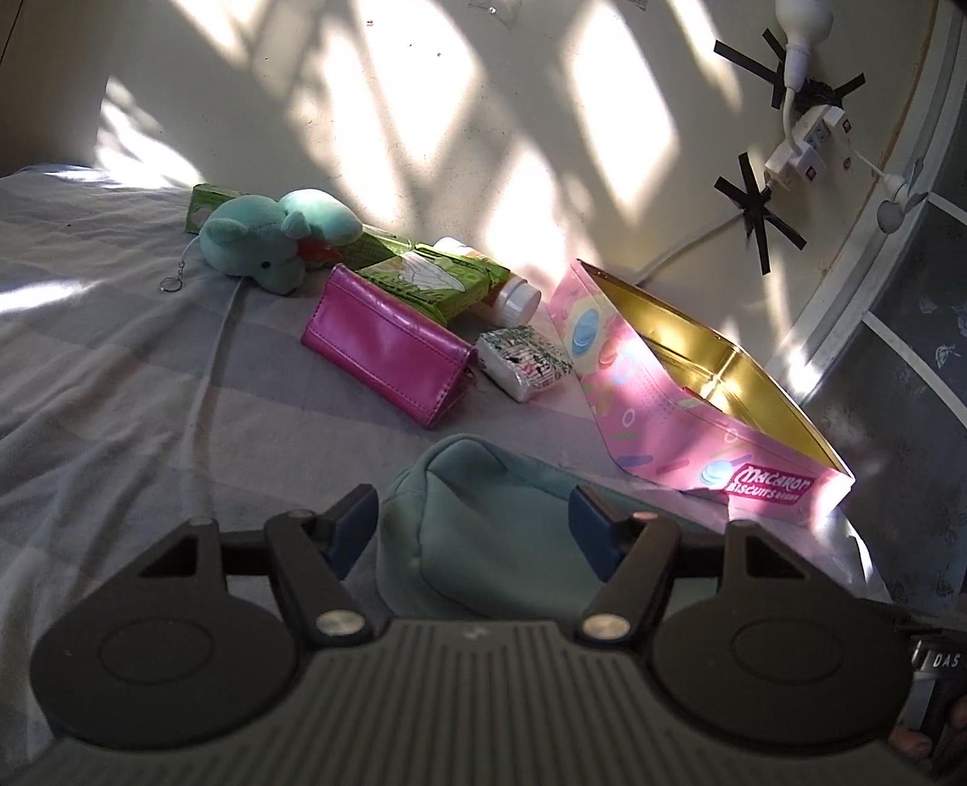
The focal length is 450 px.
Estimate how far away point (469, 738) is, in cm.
4.1
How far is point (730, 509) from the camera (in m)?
0.319
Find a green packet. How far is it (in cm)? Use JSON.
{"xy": [428, 279], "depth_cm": 30.7}
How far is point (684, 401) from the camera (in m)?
0.269
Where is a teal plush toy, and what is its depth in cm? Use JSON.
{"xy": [253, 236], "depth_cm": 24.7}
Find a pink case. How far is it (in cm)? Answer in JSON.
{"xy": [361, 328], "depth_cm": 24.8}
